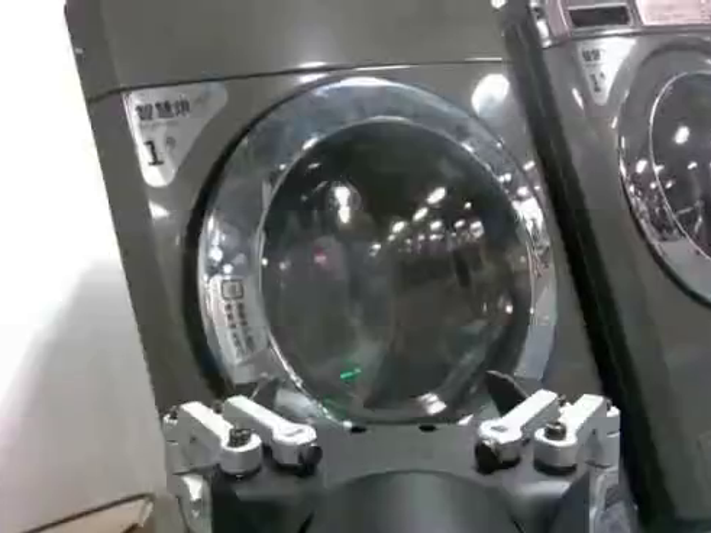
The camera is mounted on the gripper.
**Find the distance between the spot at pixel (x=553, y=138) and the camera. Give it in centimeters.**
86.4 centimeters.

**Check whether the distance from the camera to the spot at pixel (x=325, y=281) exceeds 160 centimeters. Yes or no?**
No.

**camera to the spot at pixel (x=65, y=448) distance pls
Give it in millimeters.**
1193 millimeters.

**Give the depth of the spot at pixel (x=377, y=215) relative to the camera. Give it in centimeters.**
73.7 centimeters.

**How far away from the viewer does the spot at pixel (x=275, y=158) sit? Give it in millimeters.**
606 millimeters.

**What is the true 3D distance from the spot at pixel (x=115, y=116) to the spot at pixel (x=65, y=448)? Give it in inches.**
38.3 inches.

